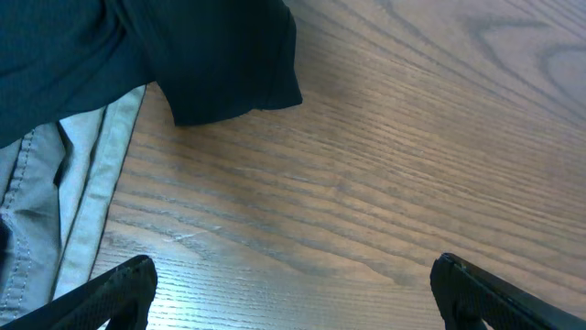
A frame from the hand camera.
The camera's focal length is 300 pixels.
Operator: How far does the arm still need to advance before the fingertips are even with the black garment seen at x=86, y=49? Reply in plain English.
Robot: The gripper's remaining advance to be level with the black garment seen at x=86, y=49 is 105 mm.
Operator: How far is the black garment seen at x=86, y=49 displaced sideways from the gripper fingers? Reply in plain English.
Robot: For the fingers to line up with the black garment seen at x=86, y=49, the hand should shift 116 mm to the left.
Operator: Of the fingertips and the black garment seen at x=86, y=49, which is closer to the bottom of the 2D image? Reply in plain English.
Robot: The fingertips are closer to the bottom edge than the black garment seen at x=86, y=49.
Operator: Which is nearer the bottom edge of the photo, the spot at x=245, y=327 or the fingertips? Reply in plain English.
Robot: The spot at x=245, y=327 is closer to the bottom edge than the fingertips.
